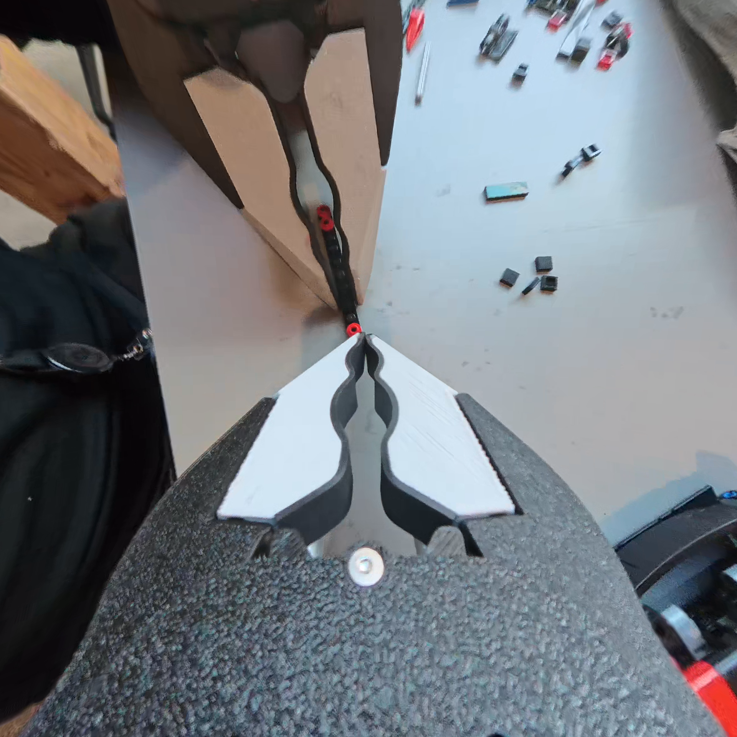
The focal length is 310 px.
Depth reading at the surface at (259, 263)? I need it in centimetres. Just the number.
18.0
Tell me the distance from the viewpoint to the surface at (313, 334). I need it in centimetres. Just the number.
17.2
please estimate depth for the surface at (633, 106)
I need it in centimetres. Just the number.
18.8
